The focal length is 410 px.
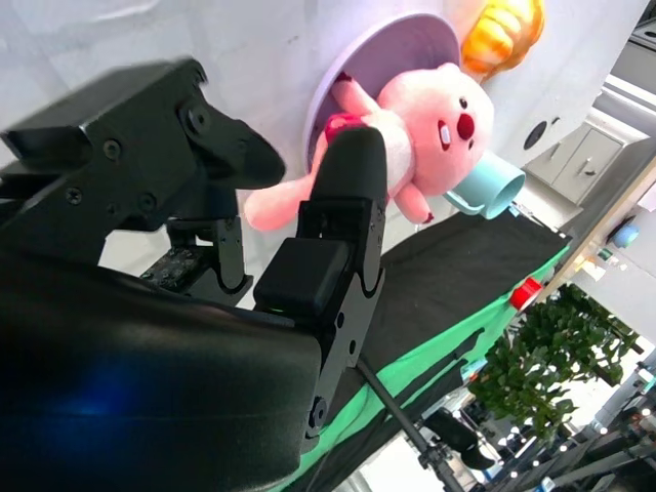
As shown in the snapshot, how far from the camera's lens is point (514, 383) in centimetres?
369.0

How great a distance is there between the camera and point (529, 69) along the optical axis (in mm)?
521

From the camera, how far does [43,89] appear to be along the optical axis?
8.64 inches

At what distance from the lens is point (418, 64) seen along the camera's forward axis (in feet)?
1.253

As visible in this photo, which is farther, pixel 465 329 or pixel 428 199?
pixel 465 329

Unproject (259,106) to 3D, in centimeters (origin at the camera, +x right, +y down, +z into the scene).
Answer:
(-5.7, -11.5, 32.5)

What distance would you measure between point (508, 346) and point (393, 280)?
327.0cm

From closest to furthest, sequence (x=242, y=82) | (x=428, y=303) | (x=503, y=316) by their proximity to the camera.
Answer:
1. (x=242, y=82)
2. (x=428, y=303)
3. (x=503, y=316)

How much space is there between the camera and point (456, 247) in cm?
103.0

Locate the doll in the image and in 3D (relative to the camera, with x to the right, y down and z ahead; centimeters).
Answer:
[431,128], at (8.0, -9.6, 32.1)

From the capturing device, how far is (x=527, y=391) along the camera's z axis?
3.701 meters

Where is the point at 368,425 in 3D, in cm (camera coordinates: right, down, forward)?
(9.4, 44.2, 100.5)

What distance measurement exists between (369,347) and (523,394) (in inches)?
138.48

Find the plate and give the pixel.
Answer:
(385, 52)

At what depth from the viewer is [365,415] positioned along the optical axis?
86.9 centimetres

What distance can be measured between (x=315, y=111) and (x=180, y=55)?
0.118 metres

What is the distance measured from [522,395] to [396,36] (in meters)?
4.080

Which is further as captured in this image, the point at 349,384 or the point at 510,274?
the point at 510,274

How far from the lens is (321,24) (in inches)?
12.30
